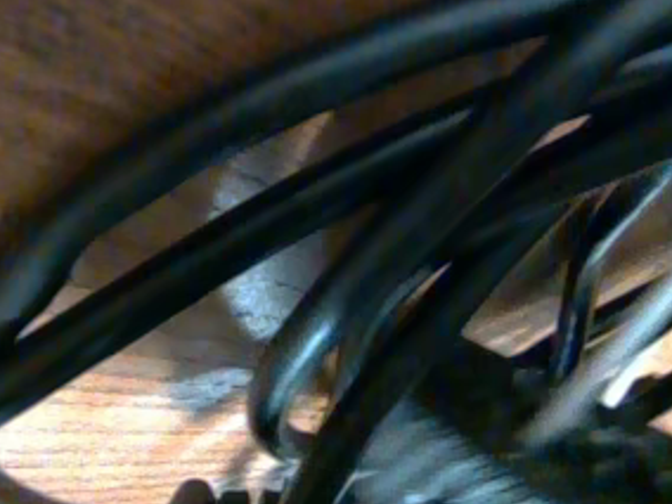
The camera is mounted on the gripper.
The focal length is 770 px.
Query: Say the depth of the point at column 408, row 223. Answer in a sentence.
Result: Relative to the camera, the point at column 408, row 223 sits at a depth of 2.8 inches.
Query: Work out whether the point at column 469, row 74 or the point at column 13, row 50 is the more distant one. Answer in a sentence.
Result: Between the point at column 469, row 74 and the point at column 13, row 50, the more distant from the lens is the point at column 469, row 74.
Query: Of the two, the point at column 436, row 294 and the point at column 24, row 107, which is closest to the camera? Answer in a sentence.
Result: When the point at column 436, row 294 and the point at column 24, row 107 are compared by distance to the camera, the closer is the point at column 24, row 107.
Query: Could you estimate how far the point at column 640, row 27 is from the camera? Answer in a sentence.
Result: The distance between the camera and the point at column 640, row 27 comes out to 2.6 inches.
Query: What depth does the camera see the point at column 233, row 382 at? Answer in a sentence.
Result: In camera coordinates, the point at column 233, row 382 has a depth of 3.9 inches.
Query: What is the true 3D distance from the point at column 640, row 27 to the point at column 436, row 294? Answer in a sentence.
Result: The direct distance between the point at column 640, row 27 and the point at column 436, row 294 works out to 1.3 inches.
